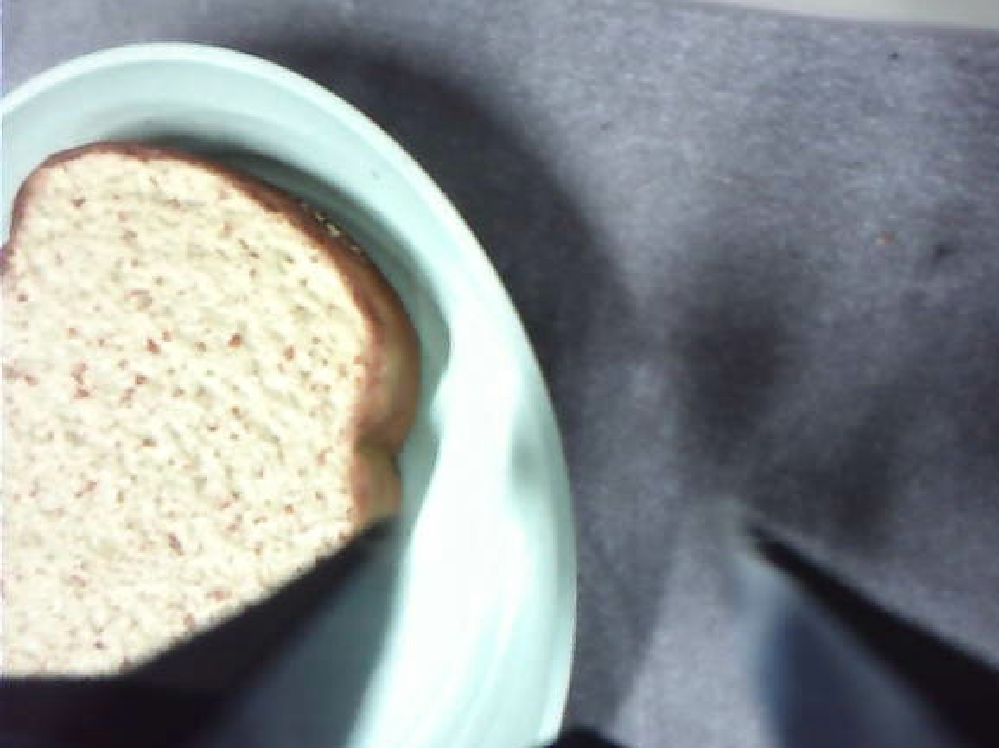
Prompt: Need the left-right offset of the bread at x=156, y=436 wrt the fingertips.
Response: Estimate: 8.5 centimetres to the left.

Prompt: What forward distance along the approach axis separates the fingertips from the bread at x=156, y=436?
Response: About 3.2 centimetres, forward only.

